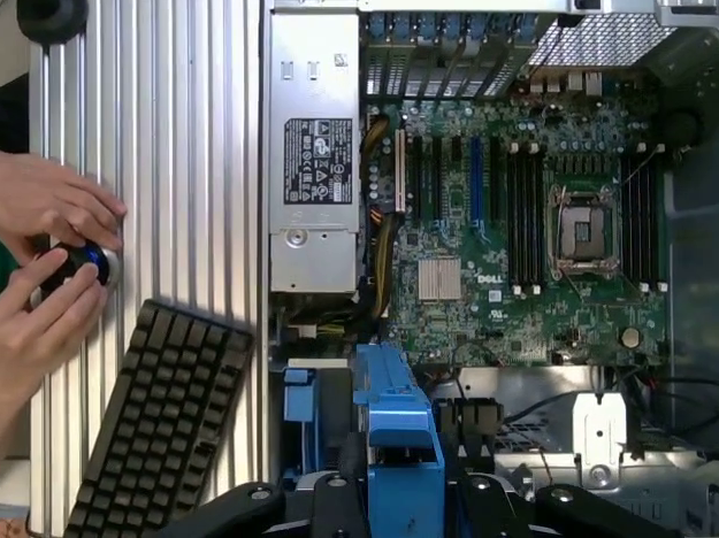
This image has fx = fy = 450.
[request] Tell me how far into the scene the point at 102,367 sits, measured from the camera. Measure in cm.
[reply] 49.2
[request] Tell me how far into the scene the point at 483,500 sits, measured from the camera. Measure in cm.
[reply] 9.0
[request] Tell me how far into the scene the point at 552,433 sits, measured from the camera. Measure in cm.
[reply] 43.9
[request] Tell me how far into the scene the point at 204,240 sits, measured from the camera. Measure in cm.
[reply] 49.3
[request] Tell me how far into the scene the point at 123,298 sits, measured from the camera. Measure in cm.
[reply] 49.1
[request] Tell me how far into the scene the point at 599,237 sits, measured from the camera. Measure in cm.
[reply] 48.0
